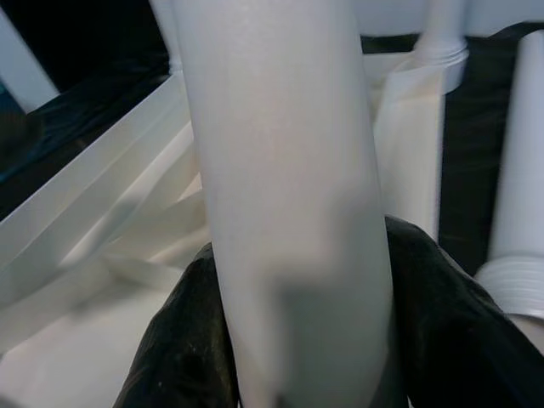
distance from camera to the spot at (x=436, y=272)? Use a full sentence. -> From the lens, the spot at (x=436, y=272) is about 6.2 centimeters away.
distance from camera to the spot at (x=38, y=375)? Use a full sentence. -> From the lens, the spot at (x=38, y=375) is about 18.7 centimeters away.
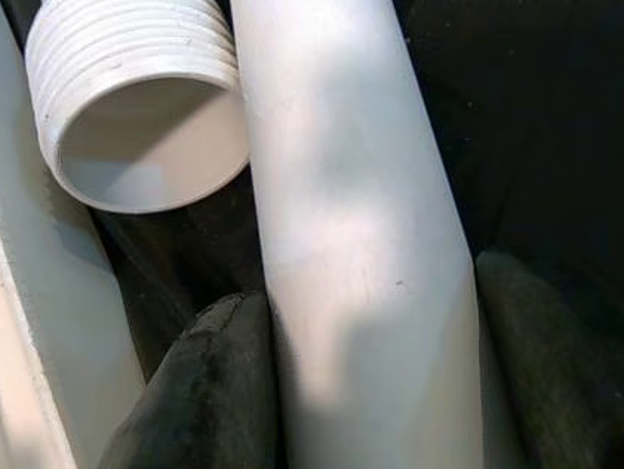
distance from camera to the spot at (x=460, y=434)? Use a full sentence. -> From the lens, the spot at (x=460, y=434) is about 8.2 centimeters away.
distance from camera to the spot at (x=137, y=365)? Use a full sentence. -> From the lens, the spot at (x=137, y=365) is about 12.9 centimeters away.
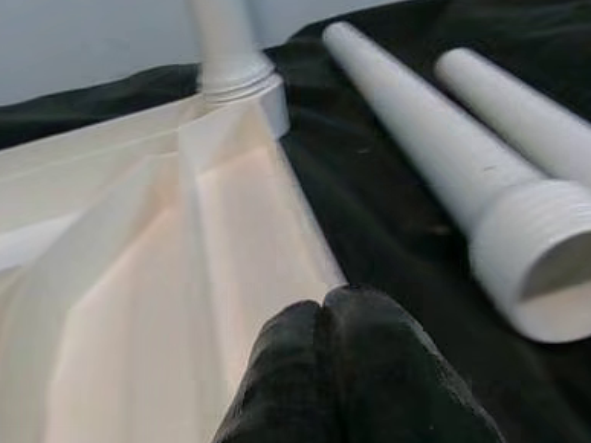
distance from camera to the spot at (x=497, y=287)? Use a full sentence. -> From the lens, the spot at (x=497, y=287) is about 20.0 centimeters away.
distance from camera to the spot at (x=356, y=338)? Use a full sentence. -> From the lens, the spot at (x=356, y=338) is about 7.3 centimeters away.
